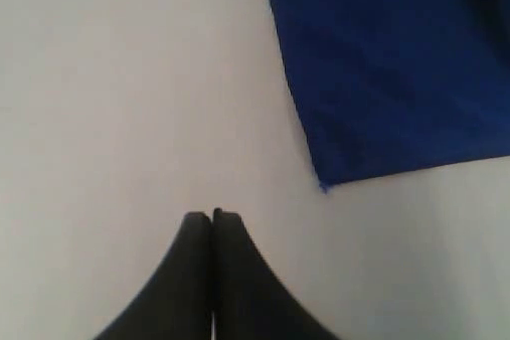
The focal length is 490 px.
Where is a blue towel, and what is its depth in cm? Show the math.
Position in the image: (401, 83)
Edges: (280, 44), (472, 10)
Size in pixels = sqrt((472 - 280)^2 + (44 - 10)^2) = 195 px
Actual size: about 12.7 cm
Depth = focal length * actual size / size in pixels = 490 * 12.7 / 195 = 31.9 cm
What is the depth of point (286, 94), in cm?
29.1
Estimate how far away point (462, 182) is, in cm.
28.9
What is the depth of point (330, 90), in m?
0.291
